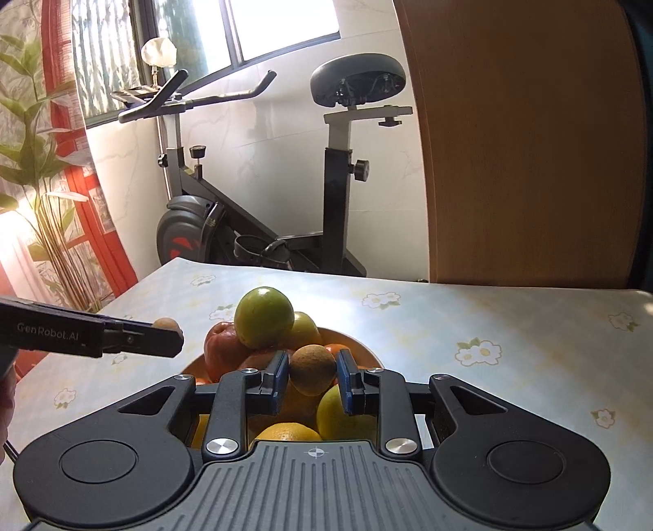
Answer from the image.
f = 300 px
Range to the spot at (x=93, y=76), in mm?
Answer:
875
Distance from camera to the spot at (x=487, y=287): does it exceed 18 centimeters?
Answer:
yes
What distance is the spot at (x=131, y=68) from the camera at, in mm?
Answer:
1040
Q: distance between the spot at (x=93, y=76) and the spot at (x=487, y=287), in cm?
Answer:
167
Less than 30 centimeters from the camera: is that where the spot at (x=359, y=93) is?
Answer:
no
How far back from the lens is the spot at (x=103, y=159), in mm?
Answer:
938
